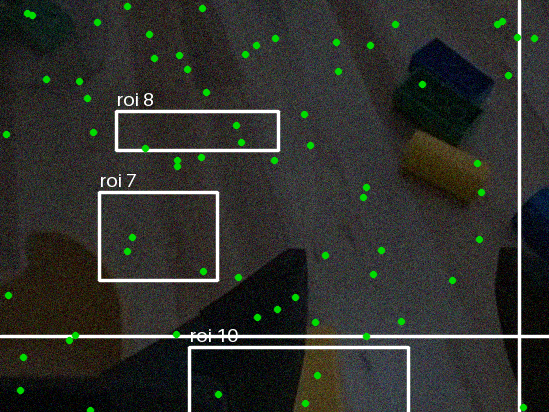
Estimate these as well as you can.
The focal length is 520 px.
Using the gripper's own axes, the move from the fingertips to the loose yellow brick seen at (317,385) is 0.03 m left, 0.14 m down and 0.13 m forward.
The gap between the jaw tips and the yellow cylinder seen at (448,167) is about 0.27 m.
